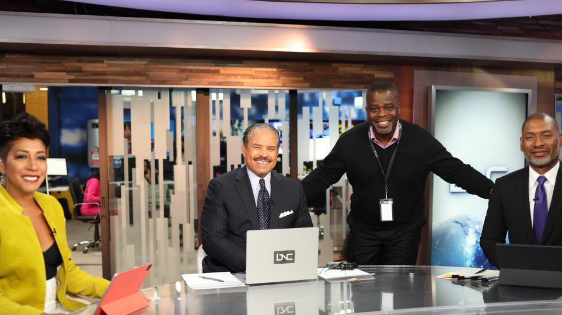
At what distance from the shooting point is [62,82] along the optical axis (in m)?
4.97

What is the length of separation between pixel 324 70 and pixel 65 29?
241 cm

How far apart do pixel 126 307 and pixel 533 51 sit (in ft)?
16.8

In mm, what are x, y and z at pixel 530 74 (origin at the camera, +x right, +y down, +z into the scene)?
(2715, -900, 6101)

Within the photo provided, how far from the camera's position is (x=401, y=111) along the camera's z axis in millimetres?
5784

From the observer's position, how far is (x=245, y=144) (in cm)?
299

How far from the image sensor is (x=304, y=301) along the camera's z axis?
2122 millimetres

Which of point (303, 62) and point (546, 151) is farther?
point (303, 62)

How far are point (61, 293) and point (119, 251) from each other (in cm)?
321

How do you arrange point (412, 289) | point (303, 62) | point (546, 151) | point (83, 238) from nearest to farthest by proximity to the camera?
point (412, 289), point (546, 151), point (303, 62), point (83, 238)

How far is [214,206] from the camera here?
9.60 ft

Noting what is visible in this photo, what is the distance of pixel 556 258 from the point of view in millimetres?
2233

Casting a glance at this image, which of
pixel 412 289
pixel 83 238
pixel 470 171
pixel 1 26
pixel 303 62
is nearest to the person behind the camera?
pixel 412 289

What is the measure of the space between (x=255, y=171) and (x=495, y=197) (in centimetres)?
125

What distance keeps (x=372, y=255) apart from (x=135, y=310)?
1.89m

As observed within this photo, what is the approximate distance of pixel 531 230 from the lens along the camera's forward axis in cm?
278

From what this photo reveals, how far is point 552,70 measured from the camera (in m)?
6.17

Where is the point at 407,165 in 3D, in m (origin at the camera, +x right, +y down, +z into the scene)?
(0.81, 0.05, 3.58)

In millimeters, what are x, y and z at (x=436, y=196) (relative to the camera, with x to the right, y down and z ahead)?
(1623, 412, 5859)

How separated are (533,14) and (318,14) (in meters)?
1.90

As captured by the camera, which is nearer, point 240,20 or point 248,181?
point 248,181

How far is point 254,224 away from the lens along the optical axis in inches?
115
